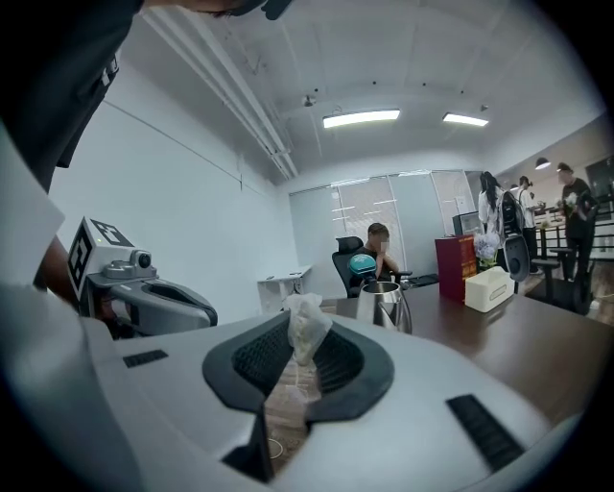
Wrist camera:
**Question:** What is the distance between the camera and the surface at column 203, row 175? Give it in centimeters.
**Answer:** 123.6 cm

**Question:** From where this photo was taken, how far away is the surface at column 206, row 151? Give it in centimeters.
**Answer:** 127.8 cm

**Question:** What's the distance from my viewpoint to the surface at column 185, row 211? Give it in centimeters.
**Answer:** 102.1 cm

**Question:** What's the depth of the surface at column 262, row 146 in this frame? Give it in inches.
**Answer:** 77.1 in

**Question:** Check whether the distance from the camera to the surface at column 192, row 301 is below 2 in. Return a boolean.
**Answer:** false

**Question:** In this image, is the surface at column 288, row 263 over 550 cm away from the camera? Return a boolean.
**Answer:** false

